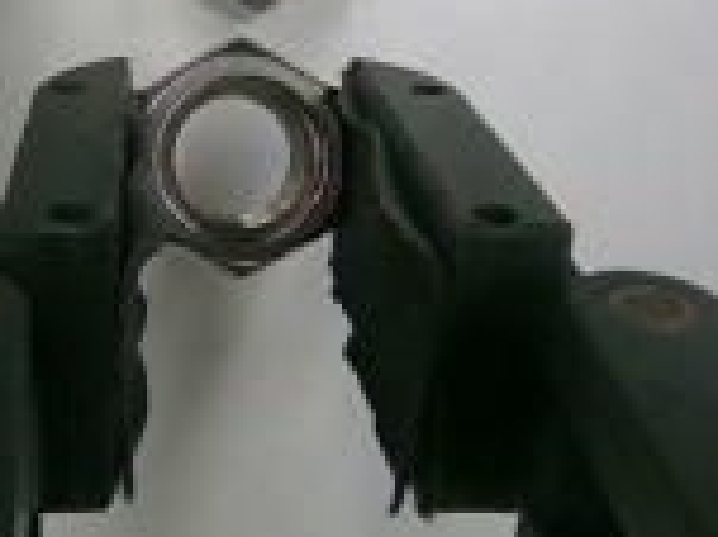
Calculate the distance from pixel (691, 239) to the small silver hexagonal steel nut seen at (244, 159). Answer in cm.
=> 6.0 cm.
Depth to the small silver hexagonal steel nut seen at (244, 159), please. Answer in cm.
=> 11.6 cm.
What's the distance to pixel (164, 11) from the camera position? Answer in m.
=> 0.120 m.
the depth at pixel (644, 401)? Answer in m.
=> 0.072 m.
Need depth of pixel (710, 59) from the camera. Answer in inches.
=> 5.4 in.
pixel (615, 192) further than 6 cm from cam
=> Yes.
